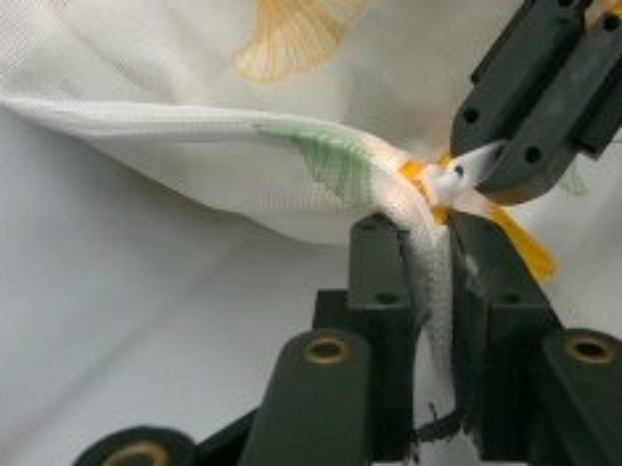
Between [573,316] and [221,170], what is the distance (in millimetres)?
131

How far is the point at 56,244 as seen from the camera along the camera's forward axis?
171 mm

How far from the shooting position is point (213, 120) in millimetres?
94

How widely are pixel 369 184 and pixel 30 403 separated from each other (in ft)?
0.35

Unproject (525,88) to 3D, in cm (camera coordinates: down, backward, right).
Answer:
(-2.7, -10.3, 4.0)

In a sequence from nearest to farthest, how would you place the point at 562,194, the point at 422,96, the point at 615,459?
1. the point at 615,459
2. the point at 422,96
3. the point at 562,194

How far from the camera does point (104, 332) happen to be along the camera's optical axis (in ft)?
0.53

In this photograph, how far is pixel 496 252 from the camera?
8.5 cm

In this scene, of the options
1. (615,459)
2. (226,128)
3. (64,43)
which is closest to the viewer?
(615,459)

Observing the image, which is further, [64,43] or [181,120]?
[64,43]

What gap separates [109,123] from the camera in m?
0.10

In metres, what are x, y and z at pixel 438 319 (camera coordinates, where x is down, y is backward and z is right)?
(0.013, -0.088, 0.020)

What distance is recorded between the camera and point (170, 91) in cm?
13.0

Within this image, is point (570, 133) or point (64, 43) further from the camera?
point (64, 43)

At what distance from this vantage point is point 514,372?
2.81 inches

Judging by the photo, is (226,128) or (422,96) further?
(422,96)

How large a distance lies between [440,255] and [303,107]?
0.07 m

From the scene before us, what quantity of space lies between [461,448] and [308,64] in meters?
0.11

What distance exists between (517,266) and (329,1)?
3.71 inches

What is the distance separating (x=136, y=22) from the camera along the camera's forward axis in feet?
0.43

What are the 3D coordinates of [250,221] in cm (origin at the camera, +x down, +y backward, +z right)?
(-0.4, -18.5, -1.9)

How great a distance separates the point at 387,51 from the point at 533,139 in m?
0.07

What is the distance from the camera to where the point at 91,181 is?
185 millimetres
